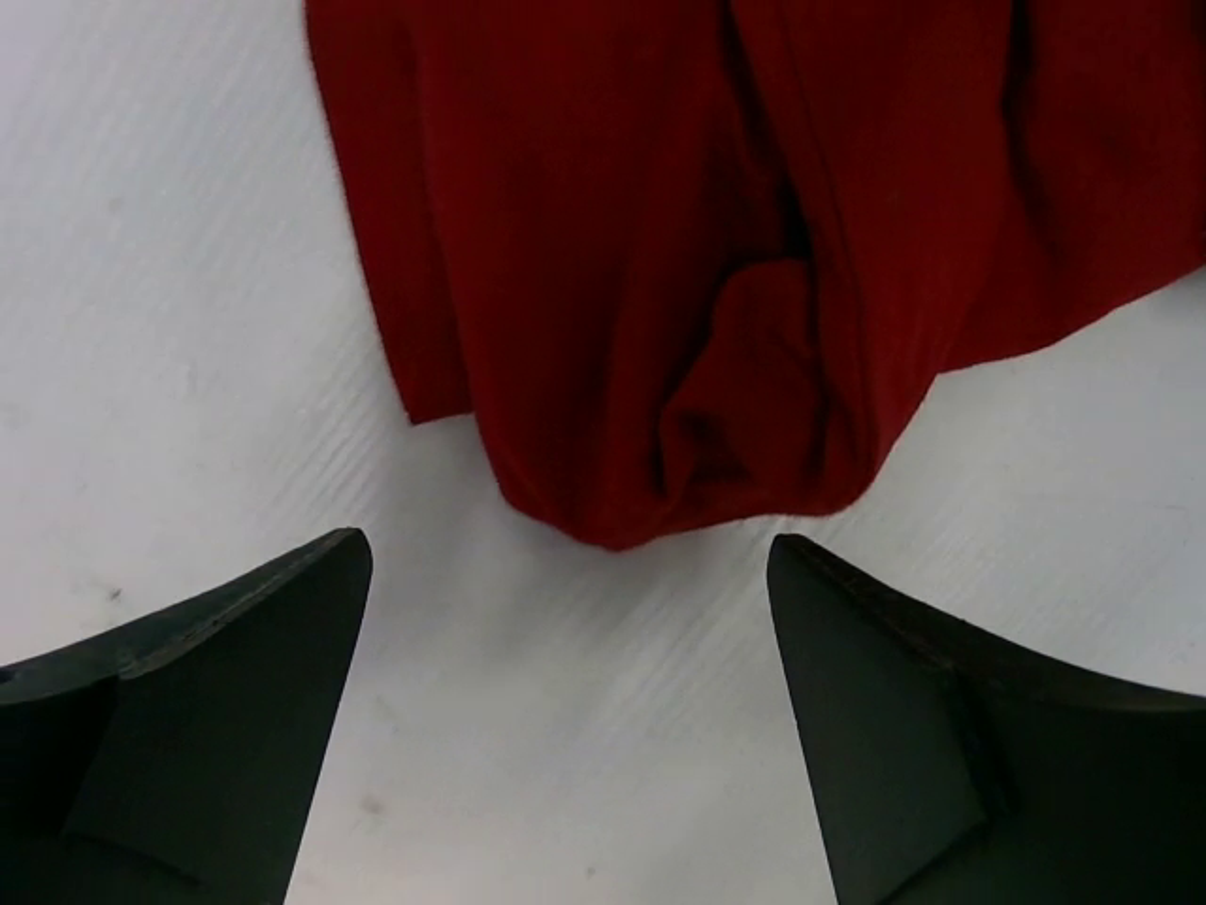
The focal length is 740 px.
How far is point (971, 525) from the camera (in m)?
0.185
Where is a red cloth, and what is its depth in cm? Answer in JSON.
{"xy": [688, 240], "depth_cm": 14.8}
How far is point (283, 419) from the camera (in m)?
0.173
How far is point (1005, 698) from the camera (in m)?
0.068
